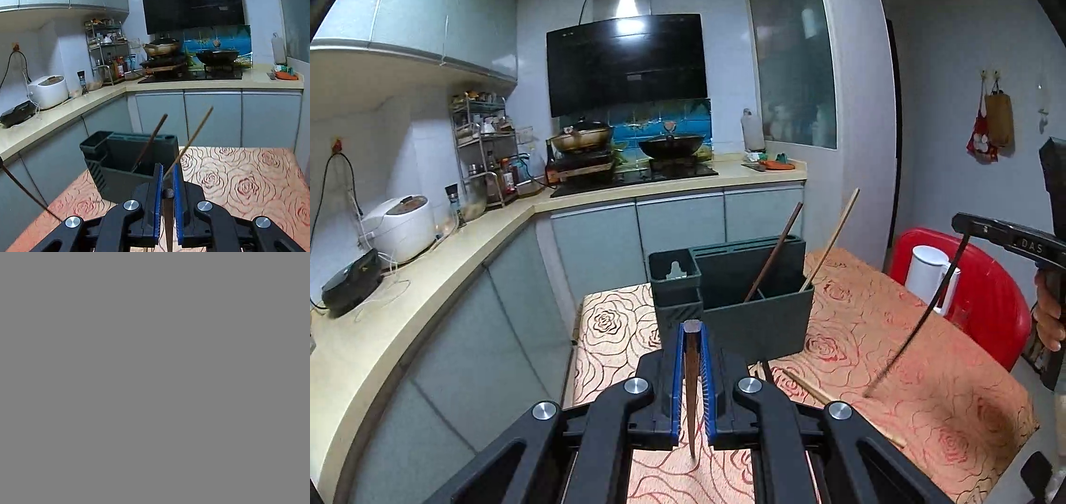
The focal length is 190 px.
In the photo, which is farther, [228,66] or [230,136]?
[228,66]

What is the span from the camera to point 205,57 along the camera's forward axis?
3.848ft

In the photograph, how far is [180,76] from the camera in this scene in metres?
1.311

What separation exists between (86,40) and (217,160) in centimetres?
146.8

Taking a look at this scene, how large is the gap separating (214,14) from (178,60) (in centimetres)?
49.5

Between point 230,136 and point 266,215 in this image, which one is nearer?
point 266,215

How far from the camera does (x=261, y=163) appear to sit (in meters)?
0.464

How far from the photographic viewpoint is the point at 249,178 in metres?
0.424

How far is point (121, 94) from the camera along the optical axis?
4.352 ft

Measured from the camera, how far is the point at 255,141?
3.567 ft

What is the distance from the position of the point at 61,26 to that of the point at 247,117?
1.496 meters

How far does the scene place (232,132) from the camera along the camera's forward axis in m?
1.134

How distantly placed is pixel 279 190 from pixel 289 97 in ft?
2.568

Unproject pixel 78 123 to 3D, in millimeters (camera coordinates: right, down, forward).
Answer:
(-428, -10, 981)

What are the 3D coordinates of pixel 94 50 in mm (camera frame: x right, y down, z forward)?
(-543, -659, 1488)

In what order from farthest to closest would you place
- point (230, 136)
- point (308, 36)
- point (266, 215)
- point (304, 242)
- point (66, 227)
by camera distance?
point (230, 136) → point (308, 36) → point (266, 215) → point (304, 242) → point (66, 227)

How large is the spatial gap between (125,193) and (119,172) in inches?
2.34

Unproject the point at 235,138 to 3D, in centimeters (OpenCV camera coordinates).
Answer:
(52.2, 8.1, 114.0)

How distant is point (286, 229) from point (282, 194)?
105 millimetres

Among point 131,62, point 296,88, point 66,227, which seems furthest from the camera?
point 131,62

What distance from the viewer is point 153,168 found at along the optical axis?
1.240 feet

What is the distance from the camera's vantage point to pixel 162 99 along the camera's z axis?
1.259 metres
